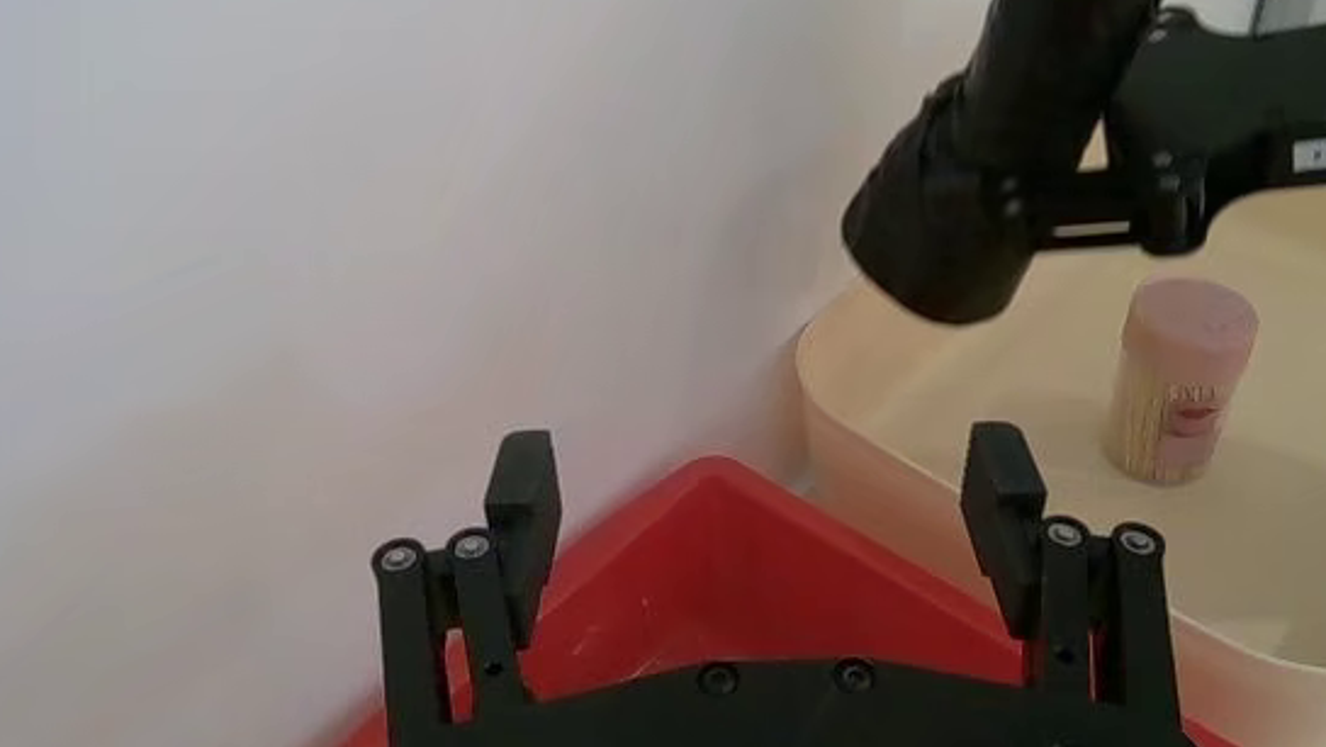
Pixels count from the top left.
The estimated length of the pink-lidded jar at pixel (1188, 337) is 0.10m.
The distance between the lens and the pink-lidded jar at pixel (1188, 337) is 0.39m.
